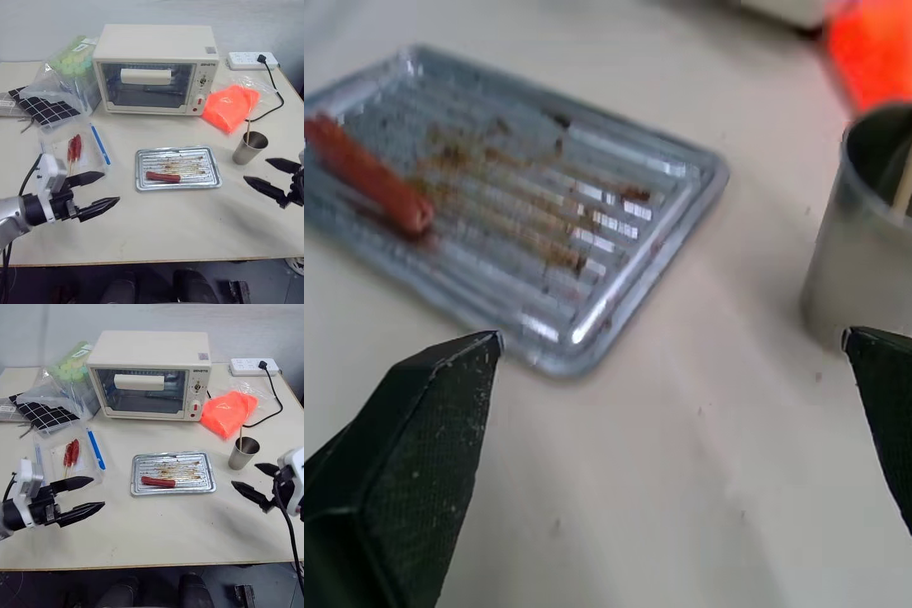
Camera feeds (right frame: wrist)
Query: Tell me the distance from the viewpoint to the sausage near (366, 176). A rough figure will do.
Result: Approximately 23 centimeters.
